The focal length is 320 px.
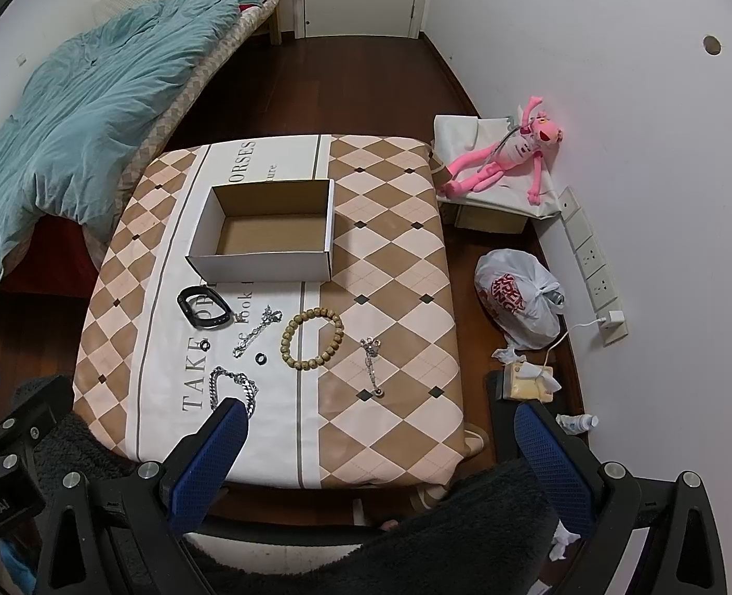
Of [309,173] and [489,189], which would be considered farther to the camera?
[489,189]

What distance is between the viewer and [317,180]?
410 millimetres

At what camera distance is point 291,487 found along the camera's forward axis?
12.59 inches

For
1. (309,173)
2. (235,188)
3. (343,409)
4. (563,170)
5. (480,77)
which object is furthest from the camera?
(480,77)

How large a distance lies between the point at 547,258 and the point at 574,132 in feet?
1.341

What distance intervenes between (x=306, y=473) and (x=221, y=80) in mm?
2115

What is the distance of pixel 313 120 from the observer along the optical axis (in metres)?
1.289

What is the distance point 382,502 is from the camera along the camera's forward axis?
660 mm

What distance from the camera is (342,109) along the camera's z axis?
52.63 inches

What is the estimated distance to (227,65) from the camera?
63.41 inches

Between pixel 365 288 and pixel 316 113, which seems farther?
pixel 316 113

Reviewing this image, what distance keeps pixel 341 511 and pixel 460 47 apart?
2059mm

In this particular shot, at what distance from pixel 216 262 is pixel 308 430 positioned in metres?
0.229

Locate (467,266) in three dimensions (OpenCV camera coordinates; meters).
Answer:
(0.315, -0.097, 0.965)

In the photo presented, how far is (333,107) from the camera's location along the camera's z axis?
1.343 meters

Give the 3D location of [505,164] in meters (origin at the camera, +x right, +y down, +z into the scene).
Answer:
(0.428, -0.417, 0.869)

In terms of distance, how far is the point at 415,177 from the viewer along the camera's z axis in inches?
20.25

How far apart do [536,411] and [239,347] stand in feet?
1.181

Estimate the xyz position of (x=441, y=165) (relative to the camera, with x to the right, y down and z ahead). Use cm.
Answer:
(16.3, -29.3, 65.4)

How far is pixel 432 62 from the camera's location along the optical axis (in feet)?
5.511

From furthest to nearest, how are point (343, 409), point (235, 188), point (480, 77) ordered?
point (480, 77), point (235, 188), point (343, 409)

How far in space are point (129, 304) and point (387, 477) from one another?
0.439 meters

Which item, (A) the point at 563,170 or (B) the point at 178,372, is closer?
(B) the point at 178,372
